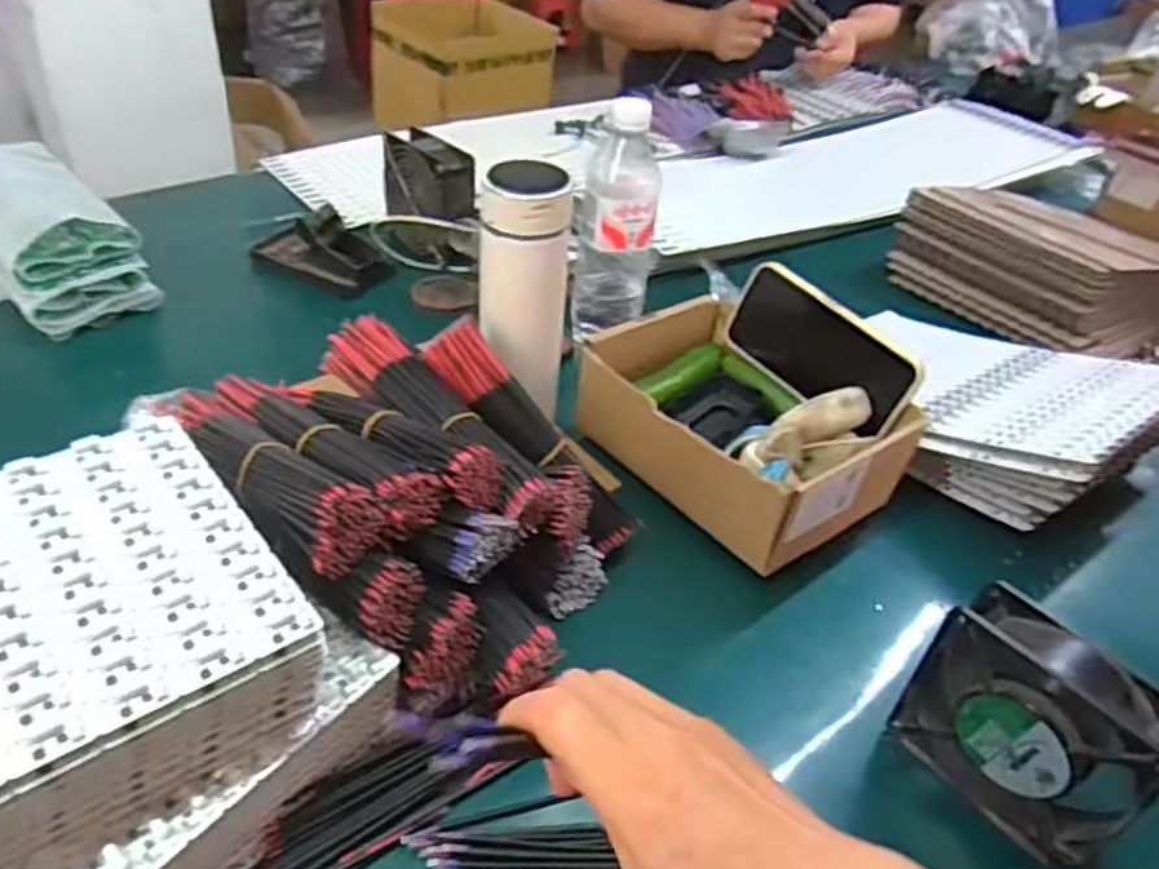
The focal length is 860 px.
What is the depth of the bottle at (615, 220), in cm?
79.2
